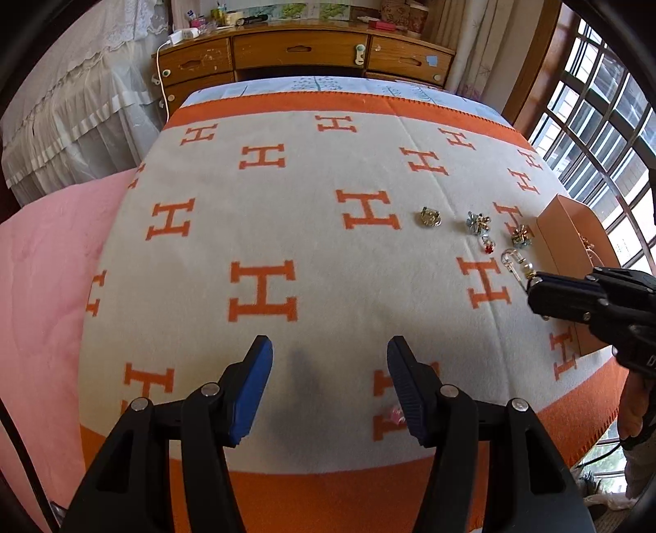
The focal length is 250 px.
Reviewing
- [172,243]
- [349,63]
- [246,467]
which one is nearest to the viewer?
[246,467]

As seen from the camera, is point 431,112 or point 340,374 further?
point 431,112

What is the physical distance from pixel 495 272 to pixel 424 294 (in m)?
0.079

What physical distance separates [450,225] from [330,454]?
202mm

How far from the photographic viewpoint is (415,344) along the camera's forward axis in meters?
0.154

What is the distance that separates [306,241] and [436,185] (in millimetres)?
148

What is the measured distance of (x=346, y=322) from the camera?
0.159 metres

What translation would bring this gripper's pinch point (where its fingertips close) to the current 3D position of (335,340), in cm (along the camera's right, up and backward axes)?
(0.6, -0.4, -2.3)

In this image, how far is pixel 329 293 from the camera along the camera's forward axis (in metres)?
0.167

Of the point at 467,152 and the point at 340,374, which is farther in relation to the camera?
the point at 467,152

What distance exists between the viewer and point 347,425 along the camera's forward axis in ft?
0.426

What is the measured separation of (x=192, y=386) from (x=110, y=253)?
15.4 cm

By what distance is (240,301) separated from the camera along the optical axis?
0.528ft

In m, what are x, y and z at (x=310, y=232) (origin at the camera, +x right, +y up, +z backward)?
(-0.012, 0.035, -0.189)

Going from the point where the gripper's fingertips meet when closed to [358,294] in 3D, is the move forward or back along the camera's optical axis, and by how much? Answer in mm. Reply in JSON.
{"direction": "forward", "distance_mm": 38}

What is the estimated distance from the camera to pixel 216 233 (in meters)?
0.185

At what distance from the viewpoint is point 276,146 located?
0.789 ft

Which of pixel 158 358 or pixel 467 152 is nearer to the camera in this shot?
pixel 158 358

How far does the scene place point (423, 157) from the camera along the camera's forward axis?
0.815 feet

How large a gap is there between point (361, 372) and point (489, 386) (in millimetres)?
97

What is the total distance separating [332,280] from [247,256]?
0.064 m

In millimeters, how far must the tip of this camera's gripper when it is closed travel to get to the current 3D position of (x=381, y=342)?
43

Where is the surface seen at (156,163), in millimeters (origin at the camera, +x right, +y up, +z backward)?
(-203, 137, -228)

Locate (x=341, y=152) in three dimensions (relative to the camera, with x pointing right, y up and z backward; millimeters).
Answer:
(16, 131, -239)

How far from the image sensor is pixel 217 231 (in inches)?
7.33

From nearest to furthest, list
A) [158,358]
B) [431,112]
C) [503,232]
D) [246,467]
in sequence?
[246,467] → [158,358] → [503,232] → [431,112]

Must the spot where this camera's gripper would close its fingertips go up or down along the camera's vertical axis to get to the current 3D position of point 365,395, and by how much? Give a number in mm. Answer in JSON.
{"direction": "down", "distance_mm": 35}
